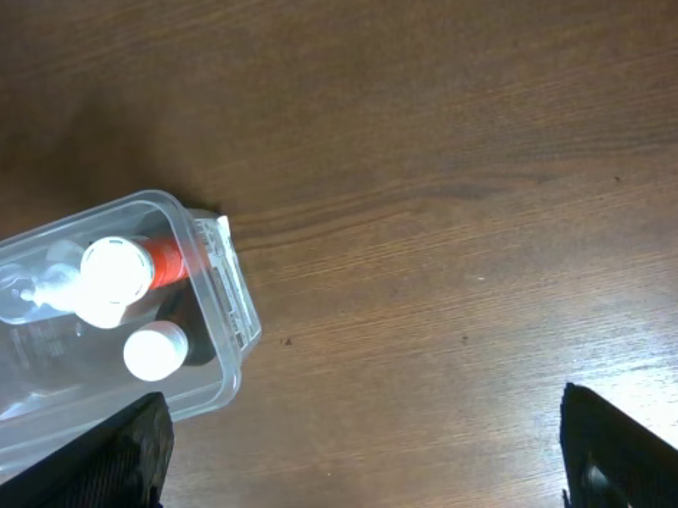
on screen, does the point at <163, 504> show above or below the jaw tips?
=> below
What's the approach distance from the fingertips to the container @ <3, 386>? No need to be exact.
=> 0.24 meters
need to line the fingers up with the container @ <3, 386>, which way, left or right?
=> left
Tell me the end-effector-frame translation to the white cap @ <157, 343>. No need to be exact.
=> 0.10 meters to the left, 0.08 meters down, 0.14 meters forward
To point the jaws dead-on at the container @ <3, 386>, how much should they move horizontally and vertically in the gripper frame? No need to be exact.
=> 0.29 meters to the left, 0.20 meters down
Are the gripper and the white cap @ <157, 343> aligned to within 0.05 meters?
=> no
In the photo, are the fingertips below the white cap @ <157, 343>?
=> yes
